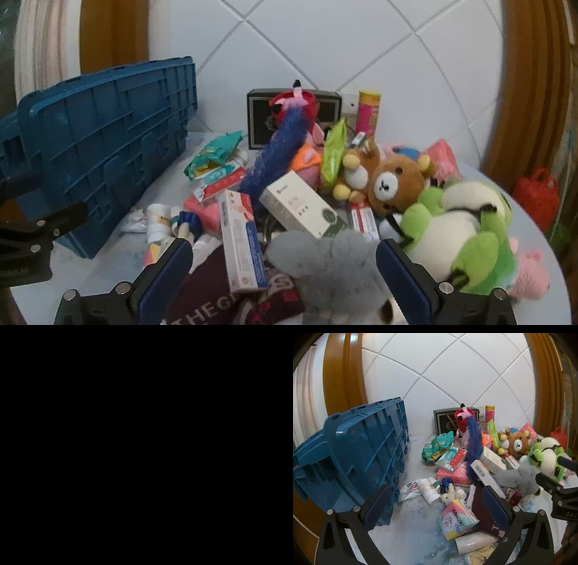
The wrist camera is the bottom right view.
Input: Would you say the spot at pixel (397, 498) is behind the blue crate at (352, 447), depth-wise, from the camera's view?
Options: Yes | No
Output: Yes
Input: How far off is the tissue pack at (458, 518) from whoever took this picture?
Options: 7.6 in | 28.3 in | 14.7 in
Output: 7.6 in
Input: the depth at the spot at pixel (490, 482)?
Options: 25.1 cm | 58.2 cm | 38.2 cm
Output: 25.1 cm
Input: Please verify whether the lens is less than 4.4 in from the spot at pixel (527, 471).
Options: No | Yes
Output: No
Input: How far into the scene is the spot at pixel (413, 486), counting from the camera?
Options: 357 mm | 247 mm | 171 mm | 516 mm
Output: 357 mm
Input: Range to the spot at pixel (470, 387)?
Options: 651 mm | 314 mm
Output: 651 mm
